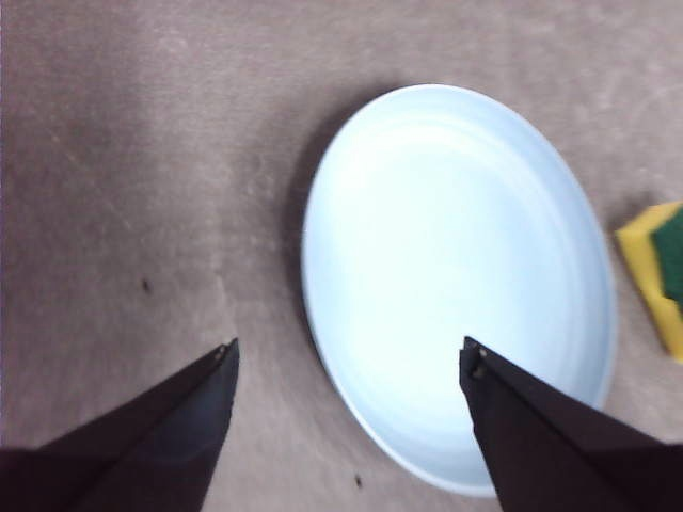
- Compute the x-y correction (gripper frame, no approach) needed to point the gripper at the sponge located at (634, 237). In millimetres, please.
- Right by 200 millimetres, down by 35 millimetres.
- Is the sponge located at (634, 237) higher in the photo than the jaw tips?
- Yes.
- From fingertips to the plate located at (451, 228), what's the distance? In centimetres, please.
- 15.6 centimetres.
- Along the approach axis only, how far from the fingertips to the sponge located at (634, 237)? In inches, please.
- 8.3 inches.
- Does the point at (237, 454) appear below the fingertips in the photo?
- Yes.
